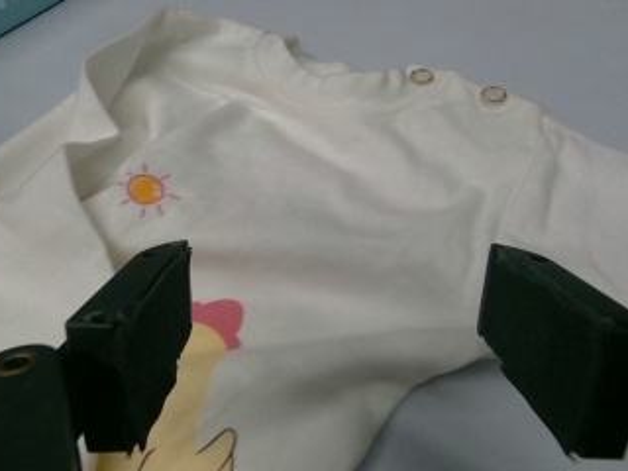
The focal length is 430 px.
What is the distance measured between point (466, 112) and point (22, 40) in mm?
368

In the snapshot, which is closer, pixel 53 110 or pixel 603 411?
pixel 603 411

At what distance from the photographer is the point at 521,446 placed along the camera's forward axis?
131mm

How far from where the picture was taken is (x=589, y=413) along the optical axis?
70 millimetres

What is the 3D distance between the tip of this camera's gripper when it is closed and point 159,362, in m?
0.050

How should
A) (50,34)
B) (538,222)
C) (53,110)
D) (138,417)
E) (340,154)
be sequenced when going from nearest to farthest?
1. (138,417)
2. (538,222)
3. (340,154)
4. (53,110)
5. (50,34)

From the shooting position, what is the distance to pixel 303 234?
0.621ft

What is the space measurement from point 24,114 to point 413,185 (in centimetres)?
26.4

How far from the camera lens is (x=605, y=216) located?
0.178 m

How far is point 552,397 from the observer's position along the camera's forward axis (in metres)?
0.078

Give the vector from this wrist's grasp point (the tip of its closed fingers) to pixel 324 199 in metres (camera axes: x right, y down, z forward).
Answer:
(0.001, -0.024, 0.088)

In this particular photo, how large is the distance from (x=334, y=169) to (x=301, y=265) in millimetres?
57

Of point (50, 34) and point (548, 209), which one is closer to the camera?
point (548, 209)

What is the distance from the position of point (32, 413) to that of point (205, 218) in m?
0.144

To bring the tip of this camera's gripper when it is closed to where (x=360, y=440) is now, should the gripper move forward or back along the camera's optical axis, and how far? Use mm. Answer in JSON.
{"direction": "forward", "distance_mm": 24}

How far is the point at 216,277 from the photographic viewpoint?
180 mm

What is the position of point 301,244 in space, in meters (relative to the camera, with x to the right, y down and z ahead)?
(-0.006, 0.004, 0.187)

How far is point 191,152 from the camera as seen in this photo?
21.1 cm

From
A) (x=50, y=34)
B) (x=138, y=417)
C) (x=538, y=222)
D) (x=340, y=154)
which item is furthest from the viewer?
(x=50, y=34)

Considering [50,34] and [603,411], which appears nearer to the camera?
[603,411]

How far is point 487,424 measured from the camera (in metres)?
0.136

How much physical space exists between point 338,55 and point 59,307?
21.6 cm

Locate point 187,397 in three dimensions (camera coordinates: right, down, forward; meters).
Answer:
(-0.046, 0.058, 0.151)

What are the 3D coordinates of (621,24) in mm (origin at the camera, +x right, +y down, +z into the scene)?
(182, -126, 261)

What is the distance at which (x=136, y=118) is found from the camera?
0.243m

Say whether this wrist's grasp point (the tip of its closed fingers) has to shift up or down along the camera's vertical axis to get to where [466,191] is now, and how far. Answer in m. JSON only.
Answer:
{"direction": "up", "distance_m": 0.026}

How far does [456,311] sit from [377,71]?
0.141 metres
